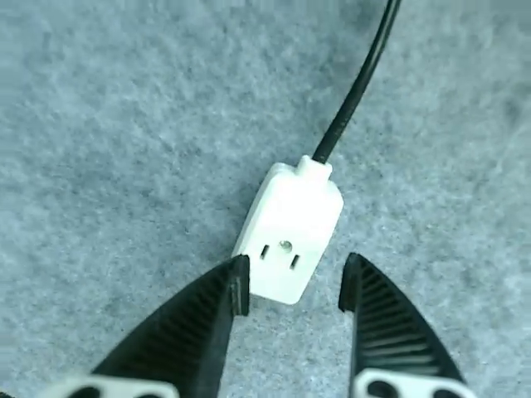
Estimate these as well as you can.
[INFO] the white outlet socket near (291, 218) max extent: 0.056 m
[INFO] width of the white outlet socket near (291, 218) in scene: 0.031 m
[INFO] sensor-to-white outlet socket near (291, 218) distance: 0.131 m
